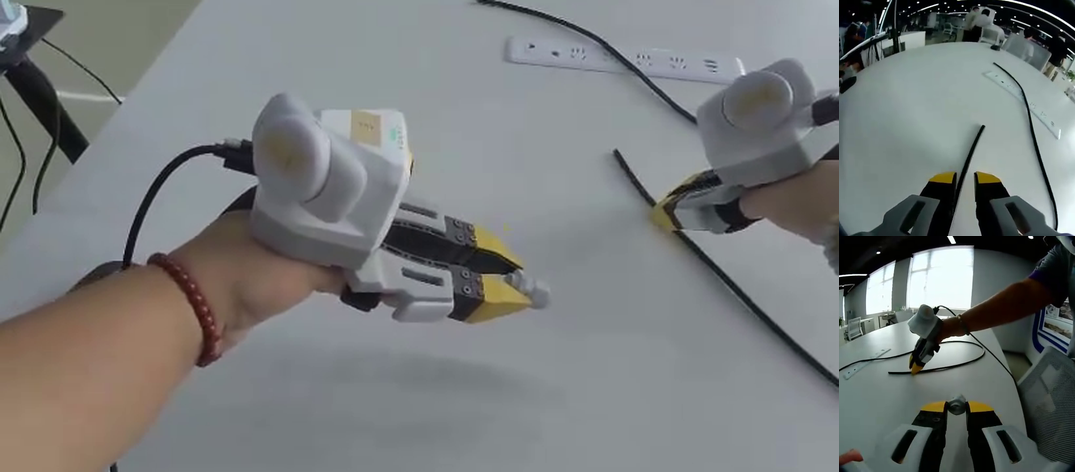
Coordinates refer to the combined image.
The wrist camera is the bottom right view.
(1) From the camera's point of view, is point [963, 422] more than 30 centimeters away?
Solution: No.
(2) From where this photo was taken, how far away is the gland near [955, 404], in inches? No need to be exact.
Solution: 4 inches.
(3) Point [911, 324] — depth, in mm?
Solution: 216 millimeters.
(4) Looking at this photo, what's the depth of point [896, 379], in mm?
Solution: 282 millimeters.
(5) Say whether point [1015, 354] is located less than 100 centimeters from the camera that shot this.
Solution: No.
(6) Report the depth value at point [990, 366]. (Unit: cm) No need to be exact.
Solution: 39 centimeters.
